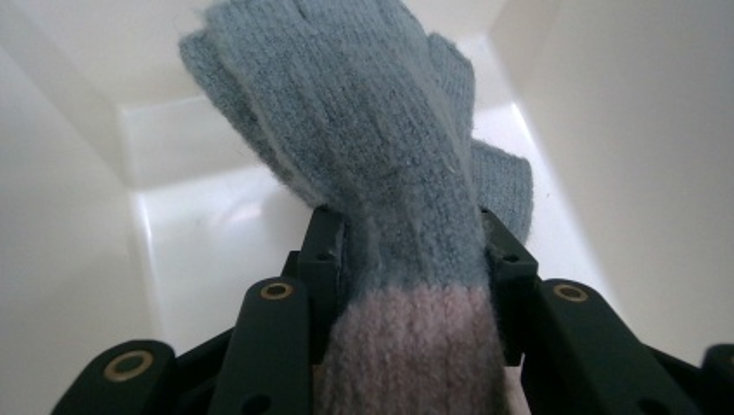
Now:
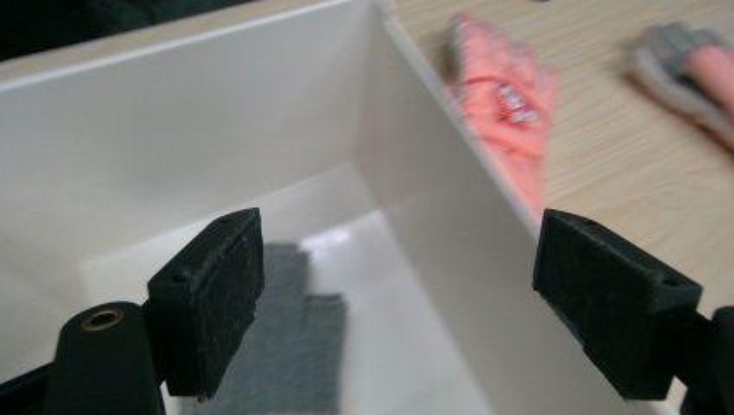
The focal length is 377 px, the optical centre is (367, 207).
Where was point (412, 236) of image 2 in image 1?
[581, 135]
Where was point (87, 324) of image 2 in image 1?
on the gripper
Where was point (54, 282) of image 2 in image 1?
[85, 120]
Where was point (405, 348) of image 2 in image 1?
hidden
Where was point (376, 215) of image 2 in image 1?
[513, 110]
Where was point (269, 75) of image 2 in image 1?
out of view
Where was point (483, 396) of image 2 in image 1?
hidden
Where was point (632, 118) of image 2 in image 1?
out of view
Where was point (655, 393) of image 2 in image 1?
on the gripper
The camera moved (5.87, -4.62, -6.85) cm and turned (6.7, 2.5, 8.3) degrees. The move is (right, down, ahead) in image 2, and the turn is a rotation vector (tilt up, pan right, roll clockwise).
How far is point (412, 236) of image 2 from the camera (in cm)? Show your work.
Same point in image 1: (581, 135)
Lens distortion: small
With the camera's turn undone = (581, 135) rotated by (-6.7, -2.5, -8.3) degrees = (547, 153)
Shift in x = 547 - 412 = 135 px
Pixels from centre = 547 - 367 = 180 px
Depth = (focal length * move right - pixels from centre * move ahead) / shift = (377 * 5.87 - 180 * (-6.85)) / 135 = (2212.99 - (-1233)) / 135 = 3445.99 / 135 = 25.5 cm
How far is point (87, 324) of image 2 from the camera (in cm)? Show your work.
Same point in image 1: it moves with the camera, so can't triangulate
Depth by eye: about 6.1 cm
